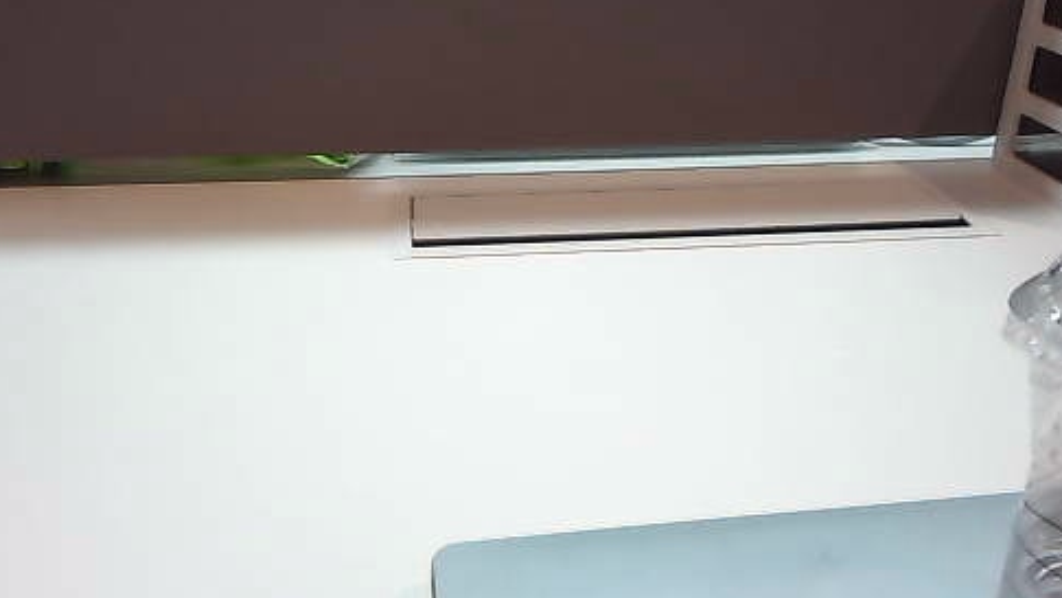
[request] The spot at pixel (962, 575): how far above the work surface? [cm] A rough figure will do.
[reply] 2
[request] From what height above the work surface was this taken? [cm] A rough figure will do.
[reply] 25
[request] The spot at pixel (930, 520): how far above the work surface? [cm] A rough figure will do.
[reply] 2
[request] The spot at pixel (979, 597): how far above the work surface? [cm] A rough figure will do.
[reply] 2
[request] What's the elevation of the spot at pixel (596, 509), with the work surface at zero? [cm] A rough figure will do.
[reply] 0
